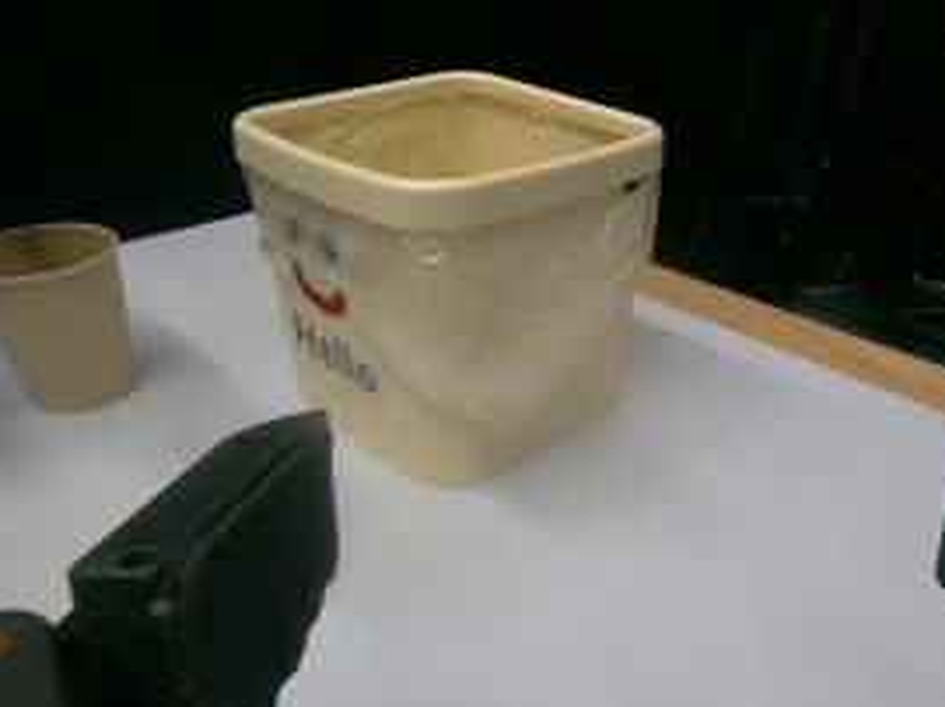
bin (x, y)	(453, 404)
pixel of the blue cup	not in frame
